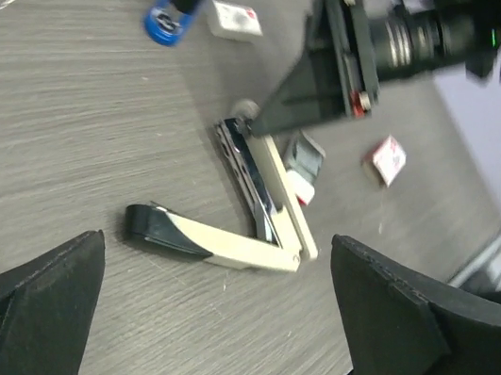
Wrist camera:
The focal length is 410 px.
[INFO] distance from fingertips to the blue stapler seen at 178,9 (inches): 10.2
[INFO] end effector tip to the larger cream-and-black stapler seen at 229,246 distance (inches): 6.2
